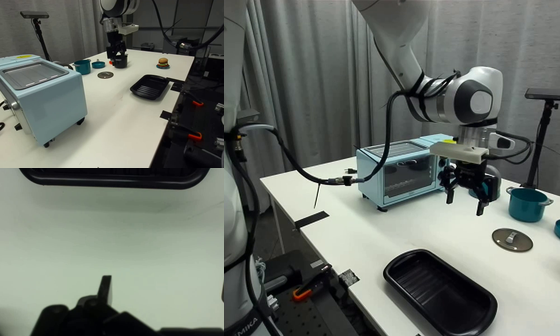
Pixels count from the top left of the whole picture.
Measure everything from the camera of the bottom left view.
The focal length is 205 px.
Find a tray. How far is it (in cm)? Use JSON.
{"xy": [114, 180], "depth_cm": 25.4}
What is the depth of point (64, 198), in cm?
28.7
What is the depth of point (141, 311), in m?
0.31
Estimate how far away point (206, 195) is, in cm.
27.7
